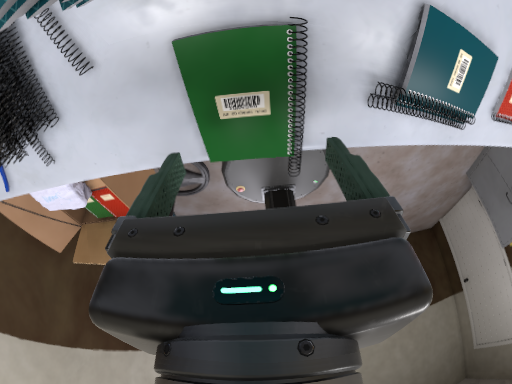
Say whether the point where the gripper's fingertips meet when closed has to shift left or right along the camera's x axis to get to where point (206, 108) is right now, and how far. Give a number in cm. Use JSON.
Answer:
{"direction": "left", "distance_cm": 4.5}

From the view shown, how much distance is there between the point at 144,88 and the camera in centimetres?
17.2

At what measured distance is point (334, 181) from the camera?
1555 millimetres

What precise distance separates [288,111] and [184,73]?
102 mm

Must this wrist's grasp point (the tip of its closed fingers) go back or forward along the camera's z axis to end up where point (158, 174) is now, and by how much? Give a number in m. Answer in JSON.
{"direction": "back", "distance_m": 0.029}

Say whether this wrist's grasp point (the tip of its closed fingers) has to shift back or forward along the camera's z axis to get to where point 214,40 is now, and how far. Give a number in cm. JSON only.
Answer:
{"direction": "back", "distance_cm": 2.3}

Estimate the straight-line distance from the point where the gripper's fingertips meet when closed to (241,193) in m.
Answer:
1.025

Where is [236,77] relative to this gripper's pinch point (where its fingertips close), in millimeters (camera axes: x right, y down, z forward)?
(-15, -69, 5)

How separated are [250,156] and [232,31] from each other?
139 millimetres

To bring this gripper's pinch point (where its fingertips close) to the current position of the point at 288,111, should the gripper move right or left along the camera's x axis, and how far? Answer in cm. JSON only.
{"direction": "right", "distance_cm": 3.3}

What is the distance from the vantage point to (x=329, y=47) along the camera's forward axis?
6.00 inches

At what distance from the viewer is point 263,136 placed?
0.222 metres

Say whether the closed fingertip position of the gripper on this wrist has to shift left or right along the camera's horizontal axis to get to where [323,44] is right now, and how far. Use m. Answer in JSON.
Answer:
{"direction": "right", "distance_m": 0.060}

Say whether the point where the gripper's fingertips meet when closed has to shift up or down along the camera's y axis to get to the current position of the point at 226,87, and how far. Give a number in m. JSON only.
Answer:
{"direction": "up", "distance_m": 0.063}

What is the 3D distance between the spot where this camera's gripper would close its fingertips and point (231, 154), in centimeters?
8.6

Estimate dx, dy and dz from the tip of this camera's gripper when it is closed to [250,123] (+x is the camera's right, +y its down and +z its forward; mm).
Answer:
(-3, -40, 46)

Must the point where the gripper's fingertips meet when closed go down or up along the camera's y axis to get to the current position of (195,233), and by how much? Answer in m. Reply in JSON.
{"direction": "down", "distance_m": 0.042}

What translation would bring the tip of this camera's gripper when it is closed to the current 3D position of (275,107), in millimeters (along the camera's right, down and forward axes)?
(20, -51, 31)

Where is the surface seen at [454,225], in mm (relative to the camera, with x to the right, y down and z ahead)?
(2772, 468, 2120)

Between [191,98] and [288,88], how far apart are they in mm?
88
